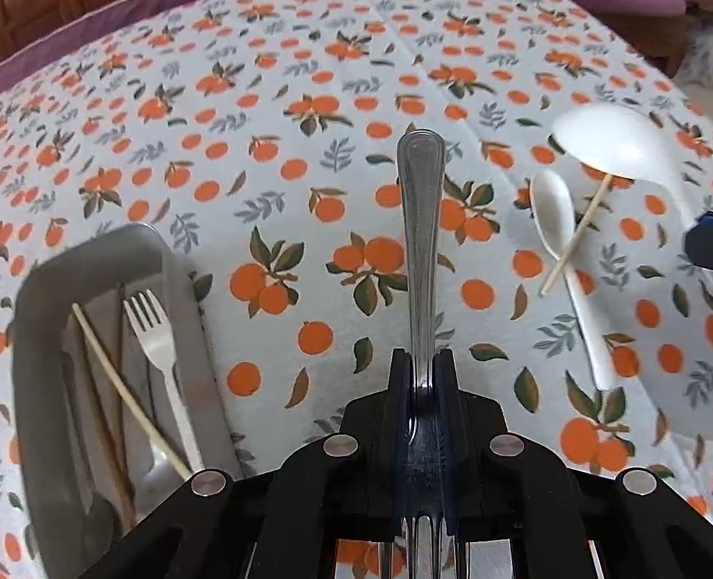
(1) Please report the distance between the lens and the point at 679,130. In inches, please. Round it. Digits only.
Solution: 13
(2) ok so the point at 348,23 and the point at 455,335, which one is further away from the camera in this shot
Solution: point at 348,23
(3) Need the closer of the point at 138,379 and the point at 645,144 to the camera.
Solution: point at 645,144
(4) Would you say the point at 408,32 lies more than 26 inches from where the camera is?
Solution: no
